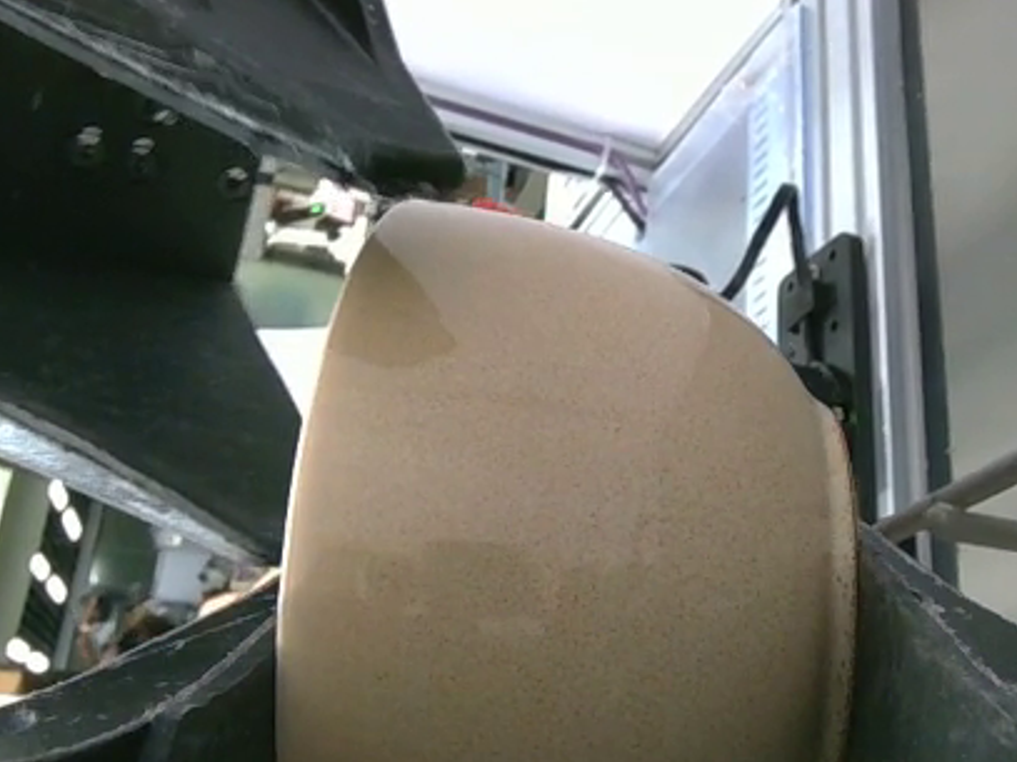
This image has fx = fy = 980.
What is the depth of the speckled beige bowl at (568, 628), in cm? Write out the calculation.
Actual size ≈ 6.4 cm
Edge pixels: (283, 589), (849, 617)
Size in pixels = √((849 - 283)² + (617 - 589)²) = 567 px
Depth = focal length · actual size / size in pixels = 980 · 6.4 / 567 = 11.1 cm
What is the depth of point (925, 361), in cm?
43.9
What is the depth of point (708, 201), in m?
0.679
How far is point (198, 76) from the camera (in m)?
0.101
